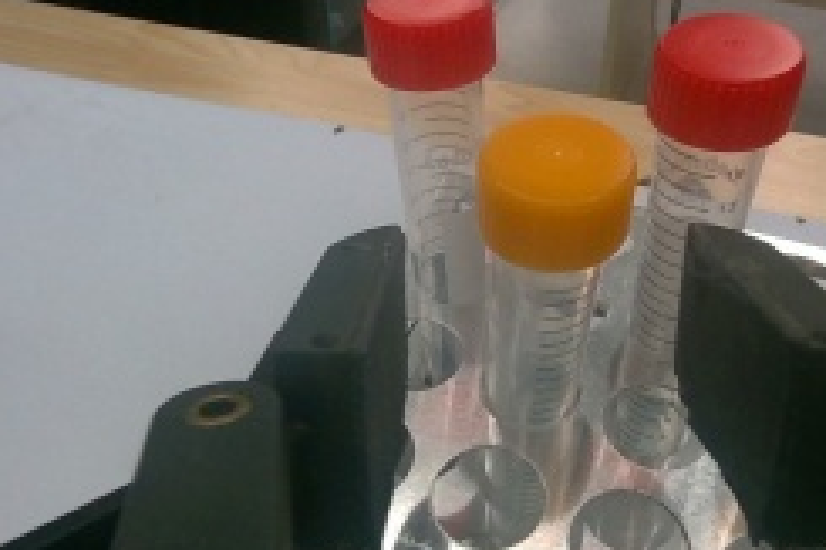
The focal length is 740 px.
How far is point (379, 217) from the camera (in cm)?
28.7
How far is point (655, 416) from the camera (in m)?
0.129
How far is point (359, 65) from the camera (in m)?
0.418
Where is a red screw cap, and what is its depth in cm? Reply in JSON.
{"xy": [429, 35], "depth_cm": 11.0}
